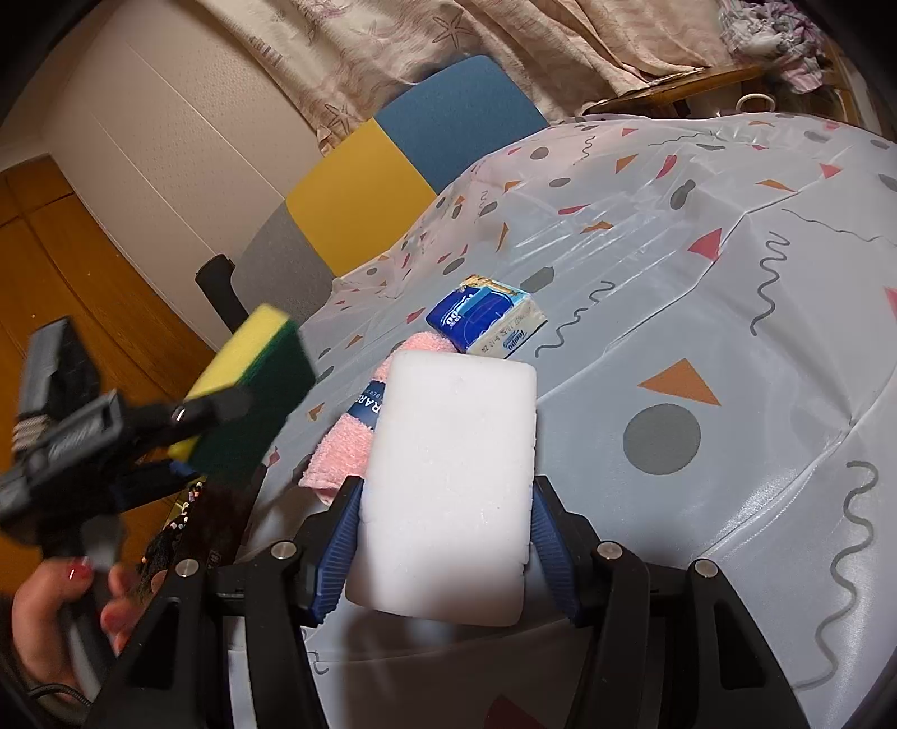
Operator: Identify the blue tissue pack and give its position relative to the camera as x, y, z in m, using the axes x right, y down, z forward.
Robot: (0.024, -0.039, 0.195)
